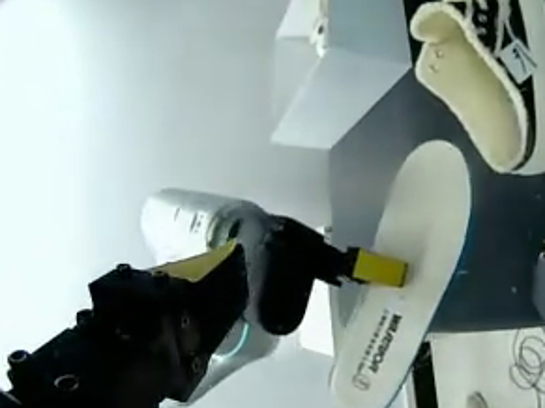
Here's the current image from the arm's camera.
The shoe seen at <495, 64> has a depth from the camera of 11 inches.
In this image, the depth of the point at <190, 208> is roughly 18 inches.
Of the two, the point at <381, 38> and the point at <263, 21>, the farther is the point at <263, 21>.
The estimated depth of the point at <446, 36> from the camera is 13 inches.
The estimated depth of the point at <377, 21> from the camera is 22 inches.
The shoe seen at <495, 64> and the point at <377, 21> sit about 13 inches from each other.
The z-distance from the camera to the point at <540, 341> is 42 inches.
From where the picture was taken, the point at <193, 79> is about 70 inches away.
